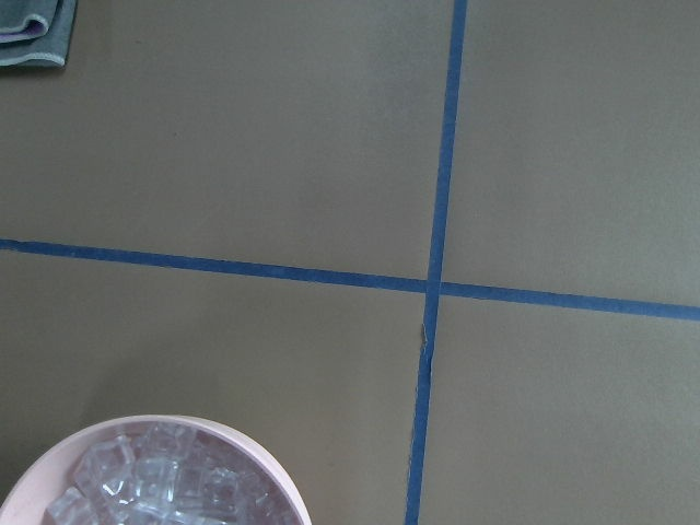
1. Estimate the camera's range to the spot at pixel <440, 328>. Report lengths in meters.
0.384
2. If I'm looking through this camera, how far away is the spot at pixel <176, 406> in meters?
0.392
3. Check whether the distance from the camera to the spot at pixel <359, 509> exceeds 0.2 meters.
Yes.
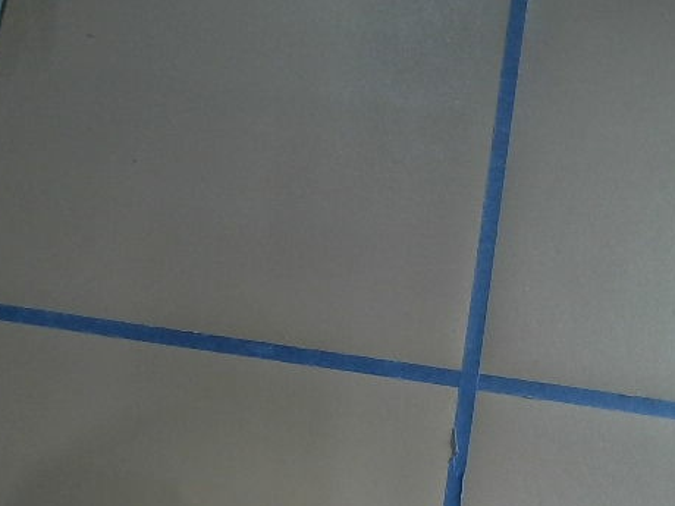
4. Estimate the camera's range to the spot at pixel <393, 241>. Report lengths in meters.
0.407
5. If I'm looking through this camera, how far away is the spot at pixel <364, 69> in meters?
0.426
6. Check whether the distance from the camera to the spot at pixel <77, 131> exceeds 0.8 meters.
No.
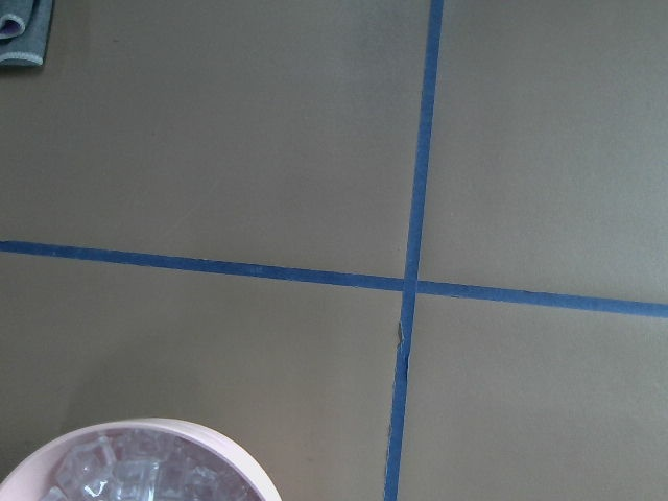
7. Estimate the camera's range to the spot at pixel <30, 168>. Report lengths in meters.
0.402
8. If I'm looking through this camera, how far away is the spot at pixel <176, 419> in meters?
0.378
9. Check whether the distance from the camera to the spot at pixel <293, 348> exceeds 0.8 meters.
No.
